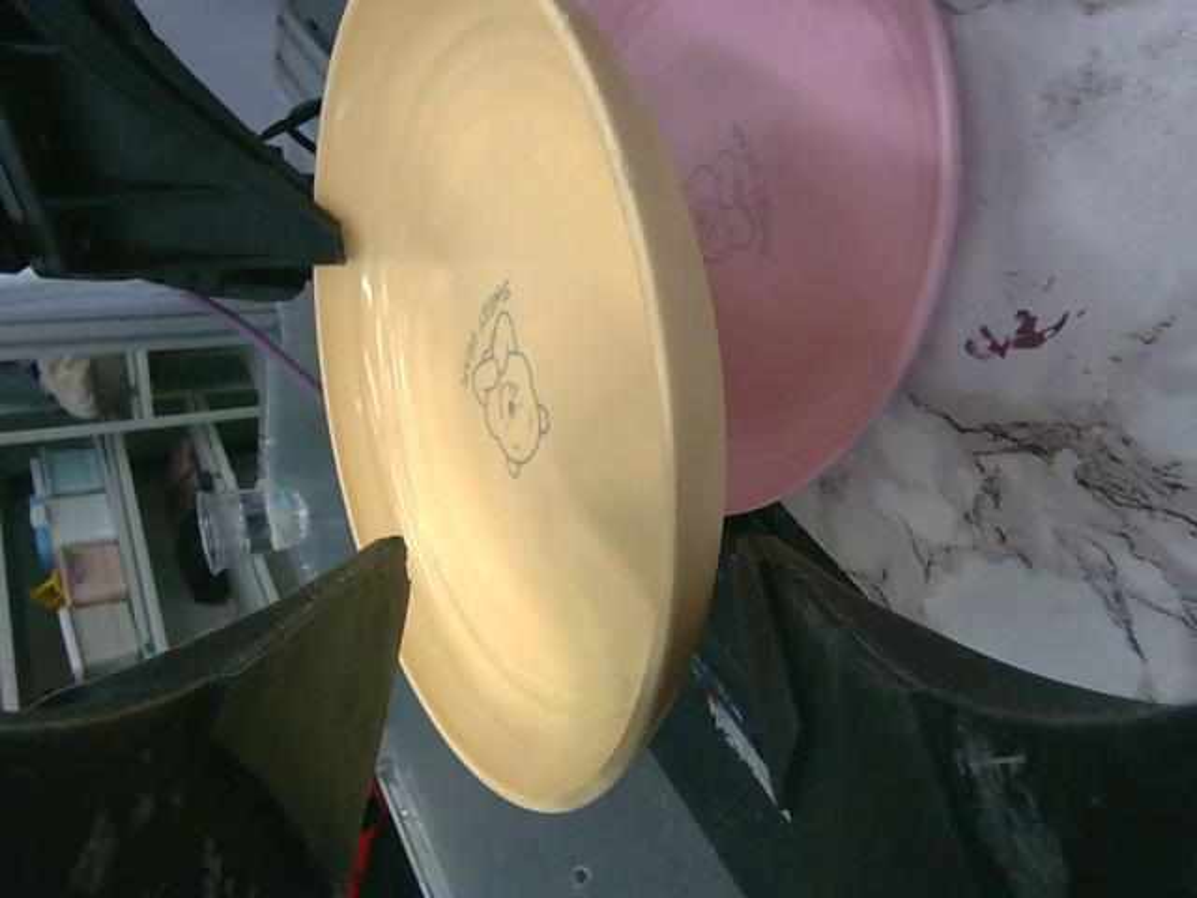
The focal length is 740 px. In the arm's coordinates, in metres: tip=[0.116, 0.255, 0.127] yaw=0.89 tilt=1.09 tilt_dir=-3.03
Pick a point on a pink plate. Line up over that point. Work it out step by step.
Pink plate: at (808, 111)
Spot straight below the gripper: (622, 539)
Offset right in the picture ≈ -0.030 m (as if seen from straight overhead; perspective puts the point's pixel right of the landing spot)
Offset up in the picture ≈ 0.105 m
Picture right, in the arm's axes = (cos(yaw), sin(yaw)) = (cos(0.89), sin(0.89)) = (0.629, 0.777)
Picture up, in the arm's axes = (-sin(yaw), cos(yaw)) = (-0.777, 0.629)
Move = offset right × picture right + offset up × picture up = -0.030 × (0.629, 0.777) + 0.105 × (-0.777, 0.629) = (-0.100, 0.043) m
Target = tip + move = (0.116, 0.255) + (-0.100, 0.043) = (0.016, 0.298) m
Length of the move = √((-0.100)² + 0.043²) = 0.109 m
Lined up to begin with (within 0.02 m)? 0.109 ≥ 0.02, so no
